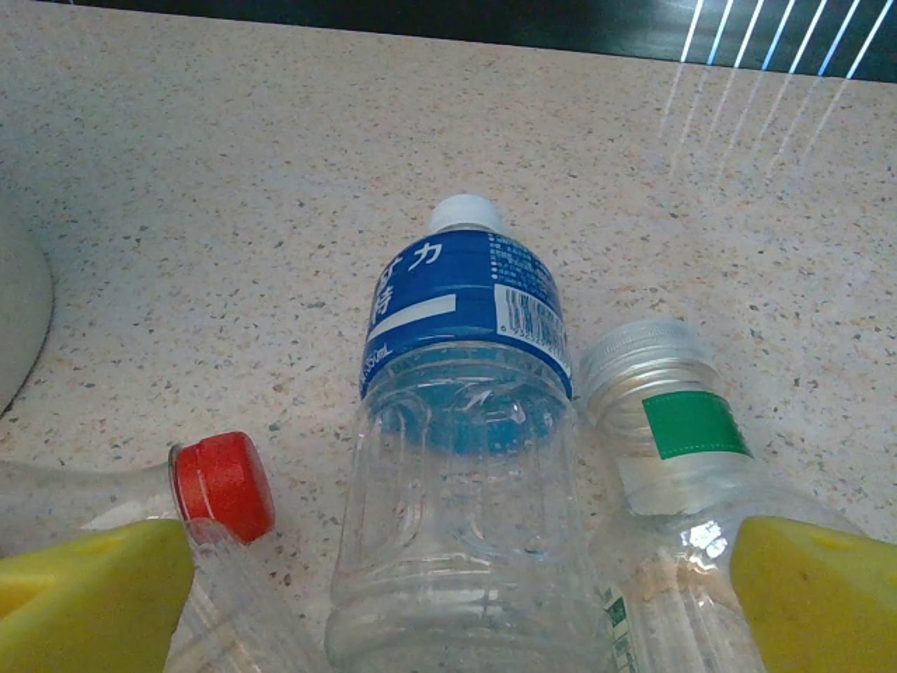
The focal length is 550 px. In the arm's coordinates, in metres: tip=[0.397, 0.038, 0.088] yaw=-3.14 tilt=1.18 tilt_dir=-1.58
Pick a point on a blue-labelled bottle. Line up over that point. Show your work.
Blue-labelled bottle: at (456, 463)
Going straight down, the gripper lands at: (456, 584)
Error right in the image ≈ 0.000 m
Error up in the image ≈ 0.027 m
Image right, in the arm's axes = (cos(yaw), sin(yaw)) = (cos(-3.14), sin(-3.14)) = (-1.000, -0.002)
Image up, in the arm's axes = (-sin(yaw), cos(yaw)) = (0.002, -1.000)
Move = error right × image right + error up × image up = 0.000 × (-1.000, -0.002) + 0.027 × (0.002, -1.000) = (0.000, -0.027) m
Goal = tip + move = (0.397, 0.038) + (0.000, -0.027) = (0.397, 0.011) m
Distance to move = √(0.000² + (-0.027)²) = 0.027 m
Already lined up (within 0.02 m)? 0.027 ≥ 0.02, so no
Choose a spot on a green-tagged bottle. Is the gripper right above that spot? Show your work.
Green-tagged bottle: at (673, 436)
Going straight down, the gripper lands at: (456, 584)
Error right in the image ≈ 0.057 m
Error up in the image ≈ 0.040 m
Image right, in the arm's axes = (cos(yaw), sin(yaw)) = (cos(-3.14), sin(-3.14)) = (-1.000, -0.002)
Image up, in the arm's axes = (-sin(yaw), cos(yaw)) = (0.002, -1.000)
Move = error right × image right + error up × image up = 0.057 × (-1.000, -0.002) + 0.040 × (0.002, -1.000) = (-0.057, -0.040) m
Goal = tip + move = (0.397, 0.038) + (-0.057, -0.040) = (0.340, -0.002) m
Distance to move = √((-0.057)² + (-0.040)²) = 0.070 m
Lined up (within 0.02 m)? 0.070 ≥ 0.02, so no
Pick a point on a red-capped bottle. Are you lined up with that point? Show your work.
Red-capped bottle: at (223, 484)
Going straight down, the gripper lands at: (456, 584)
Error right in the image ≈ -0.058 m
Error up in the image ≈ 0.029 m
Image right, in the arm's axes = (cos(yaw), sin(yaw)) = (cos(-3.14), sin(-3.14)) = (-1.000, -0.002)
Image up, in the arm's axes = (-sin(yaw), cos(yaw)) = (0.002, -1.000)
Move = error right × image right + error up × image up = -0.058 × (-1.000, -0.002) + 0.029 × (0.002, -1.000) = (0.058, -0.029) m
Goal = tip + move = (0.397, 0.038) + (0.058, -0.029) = (0.455, 0.009) m
Distance to move = √(0.058² + (-0.029)²) = 0.065 m
Lined up (within 0.02 m)? 0.065 ≥ 0.02, so no
